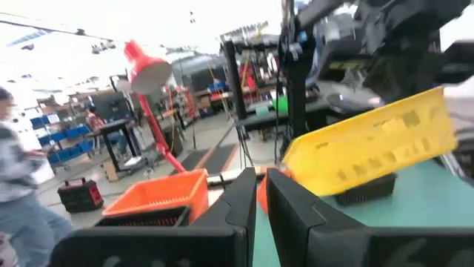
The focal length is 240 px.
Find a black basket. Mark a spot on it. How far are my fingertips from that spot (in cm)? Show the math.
Where the fingertips would meet: at (261, 177), depth ≈ 11.0 cm
Black basket: at (378, 189), depth ≈ 56.1 cm
Forward = object depth - fingertip depth = 56.1 - 11.0 = 45.1 cm
Right of the fingertips ≈ 31.7 cm
Down from the fingertips ≈ 10.7 cm
Straight-line distance = √(forward² + right² + down²) = √(45.1² + 31.7² + 10.7²) = 56.2 cm
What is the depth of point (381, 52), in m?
0.293
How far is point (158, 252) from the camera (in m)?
0.035
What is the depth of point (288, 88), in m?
0.633
